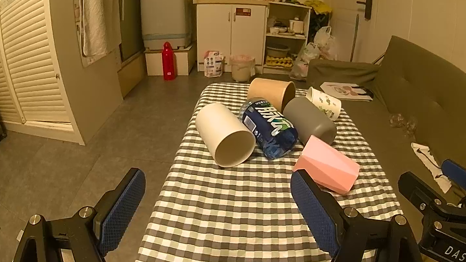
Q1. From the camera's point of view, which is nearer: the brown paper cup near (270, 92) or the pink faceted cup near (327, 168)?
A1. The pink faceted cup.

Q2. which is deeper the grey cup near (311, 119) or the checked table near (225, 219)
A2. The grey cup.

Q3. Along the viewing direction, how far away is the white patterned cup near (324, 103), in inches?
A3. 16.0 in.

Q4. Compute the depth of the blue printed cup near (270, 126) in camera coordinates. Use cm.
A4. 30.7 cm.

